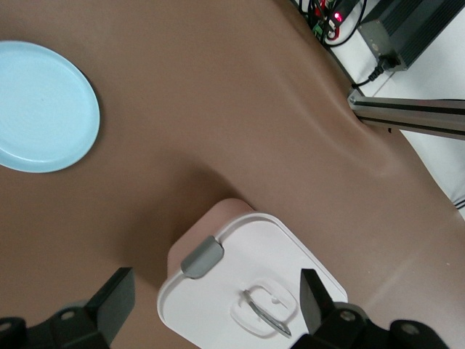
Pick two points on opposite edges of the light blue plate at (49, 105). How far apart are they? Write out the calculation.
Actual size ~ 17.8 cm
Endpoints: (49, 50), (49, 171)
Size in pixels = 171 - 50 = 121 px
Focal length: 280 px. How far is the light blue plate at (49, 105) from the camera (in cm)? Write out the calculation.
Distance = focal length * actual size / size in pixels = 280 * 17.8 / 121 = 41.2 cm
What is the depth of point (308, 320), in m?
0.13
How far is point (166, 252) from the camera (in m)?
0.56
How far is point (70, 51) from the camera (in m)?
0.42
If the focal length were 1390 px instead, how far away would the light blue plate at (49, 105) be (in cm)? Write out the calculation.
Distance = focal length * actual size / size in pixels = 1390 * 17.8 / 121 = 204.5 cm
